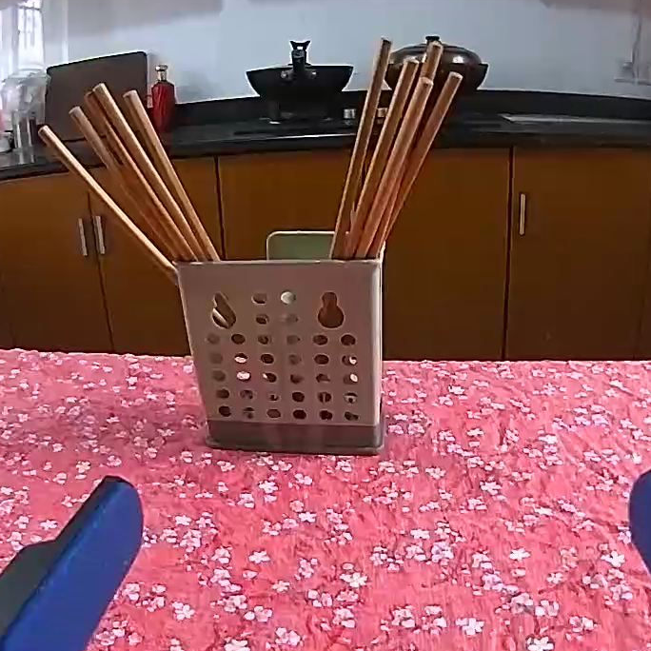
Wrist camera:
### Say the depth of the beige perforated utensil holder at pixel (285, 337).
37.0 centimeters

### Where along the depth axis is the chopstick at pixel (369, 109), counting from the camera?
30.9 centimeters

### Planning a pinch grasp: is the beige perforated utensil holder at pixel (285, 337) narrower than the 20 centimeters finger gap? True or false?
True

